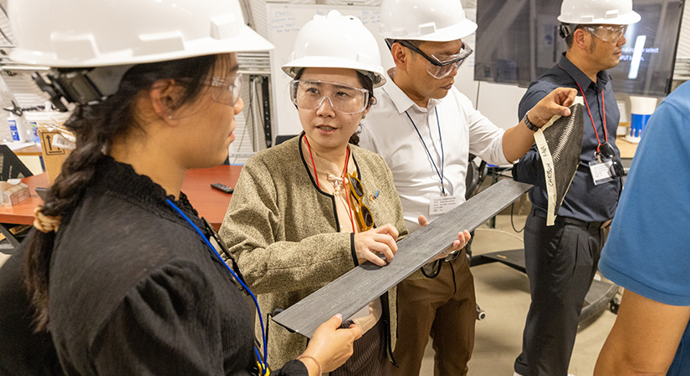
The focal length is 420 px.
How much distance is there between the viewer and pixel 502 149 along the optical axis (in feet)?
6.58

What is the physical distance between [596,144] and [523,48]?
7.15ft

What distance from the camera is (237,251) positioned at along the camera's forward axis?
1.20 metres

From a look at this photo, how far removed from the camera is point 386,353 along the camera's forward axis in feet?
5.10

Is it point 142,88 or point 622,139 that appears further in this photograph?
point 622,139

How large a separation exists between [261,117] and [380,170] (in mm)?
3670

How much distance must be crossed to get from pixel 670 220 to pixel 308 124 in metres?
1.00

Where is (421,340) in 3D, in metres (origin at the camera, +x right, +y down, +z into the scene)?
(0.33, 0.67, 1.85)

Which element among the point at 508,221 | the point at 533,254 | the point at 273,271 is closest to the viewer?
the point at 273,271

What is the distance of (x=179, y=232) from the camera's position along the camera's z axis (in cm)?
66

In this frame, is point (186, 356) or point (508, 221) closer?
point (186, 356)

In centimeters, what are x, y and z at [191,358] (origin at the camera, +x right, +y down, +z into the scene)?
(-22, 25, 61)

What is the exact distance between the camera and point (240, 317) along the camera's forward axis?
2.35 ft

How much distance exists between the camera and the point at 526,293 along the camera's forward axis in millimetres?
3553

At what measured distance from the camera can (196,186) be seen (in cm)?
301

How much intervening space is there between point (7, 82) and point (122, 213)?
225 inches

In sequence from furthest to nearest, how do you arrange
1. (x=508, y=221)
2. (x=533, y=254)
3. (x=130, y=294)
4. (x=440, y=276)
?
(x=508, y=221) > (x=533, y=254) > (x=440, y=276) > (x=130, y=294)

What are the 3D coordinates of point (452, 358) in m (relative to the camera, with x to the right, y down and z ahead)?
(0.50, 0.80, 1.99)

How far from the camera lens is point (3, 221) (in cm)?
246

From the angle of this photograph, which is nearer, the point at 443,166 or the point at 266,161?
the point at 266,161

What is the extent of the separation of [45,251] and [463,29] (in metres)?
1.63

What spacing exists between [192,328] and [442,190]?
1.41 meters

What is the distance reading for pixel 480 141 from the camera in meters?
2.10
